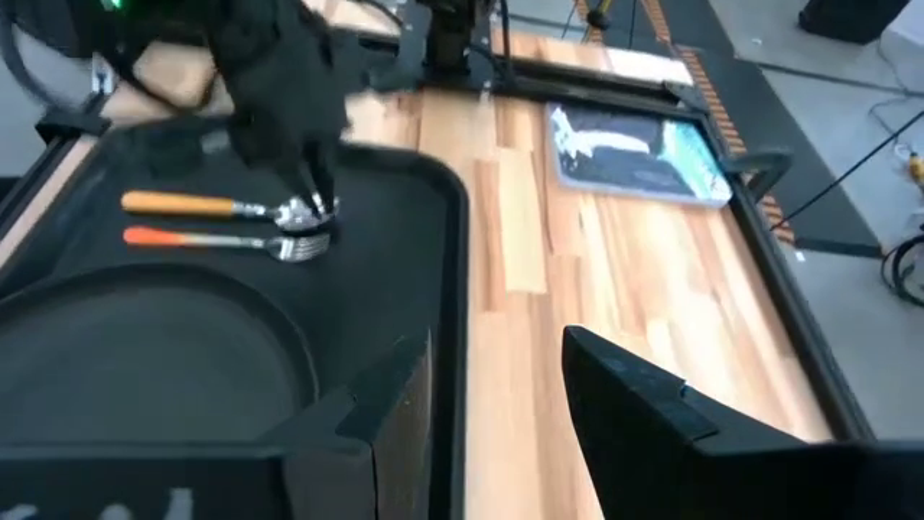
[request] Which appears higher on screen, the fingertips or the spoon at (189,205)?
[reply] the spoon at (189,205)
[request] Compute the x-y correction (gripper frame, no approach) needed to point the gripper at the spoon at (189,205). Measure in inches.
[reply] left: 10.1 in, then down: 1.8 in
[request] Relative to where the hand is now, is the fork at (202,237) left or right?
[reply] left
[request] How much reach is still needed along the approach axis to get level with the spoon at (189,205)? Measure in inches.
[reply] approximately 12.6 in
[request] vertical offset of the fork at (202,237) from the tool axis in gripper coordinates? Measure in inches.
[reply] down: 2.7 in
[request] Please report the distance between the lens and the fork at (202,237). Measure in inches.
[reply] approximately 16.2 in
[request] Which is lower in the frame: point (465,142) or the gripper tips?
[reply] the gripper tips
